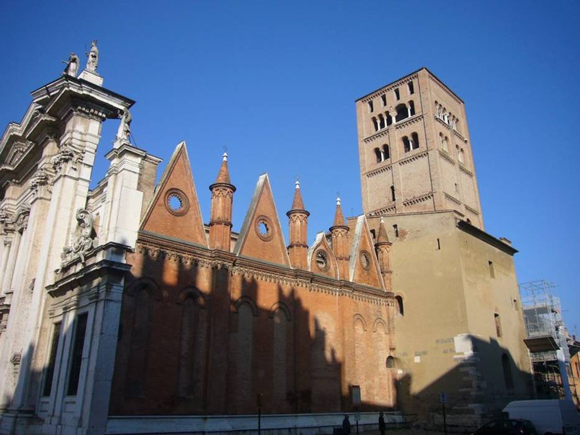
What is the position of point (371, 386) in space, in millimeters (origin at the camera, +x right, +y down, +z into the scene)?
(3963, 8244, 24828)

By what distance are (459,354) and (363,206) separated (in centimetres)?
1838

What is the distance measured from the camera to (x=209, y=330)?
63.0 ft

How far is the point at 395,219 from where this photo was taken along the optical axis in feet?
95.6

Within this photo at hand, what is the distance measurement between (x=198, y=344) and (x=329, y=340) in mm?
7263

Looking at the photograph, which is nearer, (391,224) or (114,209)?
(114,209)

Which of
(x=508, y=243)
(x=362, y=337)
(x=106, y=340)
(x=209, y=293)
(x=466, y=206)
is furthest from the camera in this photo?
(x=466, y=206)

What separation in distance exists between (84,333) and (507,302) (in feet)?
74.2

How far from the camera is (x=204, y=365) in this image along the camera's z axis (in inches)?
736

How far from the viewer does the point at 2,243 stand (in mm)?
25016

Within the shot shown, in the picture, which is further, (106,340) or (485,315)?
(485,315)

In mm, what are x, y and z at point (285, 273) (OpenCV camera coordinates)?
(-223, 2500, 22922)

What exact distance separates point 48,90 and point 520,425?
22.3 metres

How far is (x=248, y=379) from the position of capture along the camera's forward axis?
20078mm

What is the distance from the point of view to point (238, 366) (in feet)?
65.3

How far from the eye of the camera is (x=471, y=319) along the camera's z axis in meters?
24.6

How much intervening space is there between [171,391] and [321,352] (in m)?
7.87

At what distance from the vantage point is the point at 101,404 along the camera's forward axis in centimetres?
1541

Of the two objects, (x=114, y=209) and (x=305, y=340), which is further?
(x=305, y=340)

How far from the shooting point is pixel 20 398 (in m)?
18.1

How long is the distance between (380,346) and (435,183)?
47.6 feet

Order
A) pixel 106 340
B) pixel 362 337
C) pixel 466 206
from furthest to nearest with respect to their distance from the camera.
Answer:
pixel 466 206
pixel 362 337
pixel 106 340

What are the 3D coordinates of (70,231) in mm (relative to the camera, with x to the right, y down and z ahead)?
(-8643, 551, 20094)
